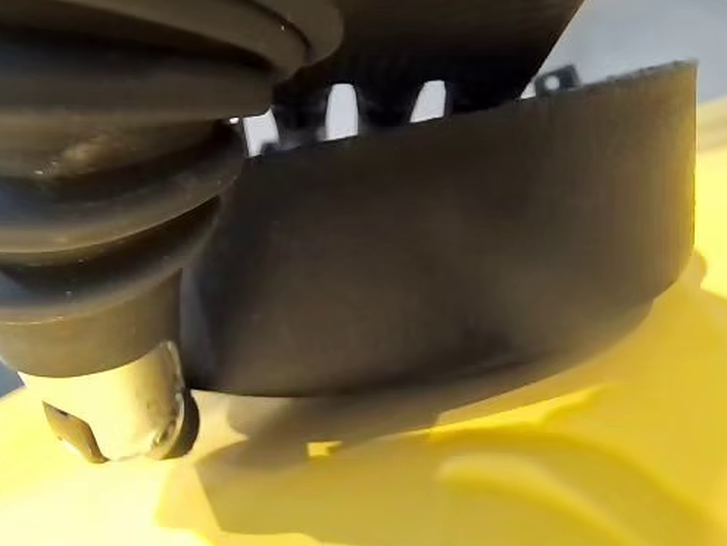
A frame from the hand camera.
Is point (300, 502) more distant from the camera than 5 centimeters? Reply YES or NO.
Answer:
YES.
Say the depth of point (587, 142).
Answer:
Approx. 9.0 centimeters.
camera to point (639, 121) distance pls
Answer:
Approx. 9.4 centimeters.
which is nearer, point (215, 518) or point (3, 333)
Answer:
Point (3, 333).
From this vantage point, how far off is point (533, 392)?
Answer:
Approx. 10.9 centimeters.
Check whether the distance from the camera to point (90, 308) is below 9 centimeters. Reply YES or NO.
Answer:
YES.
Report the point-to-point distance between point (90, 308) and point (3, 333).
Answer:
Approx. 1.8 centimeters.
distance from point (533, 392) to point (639, 121)?
Answer:
Approx. 6.1 centimeters.
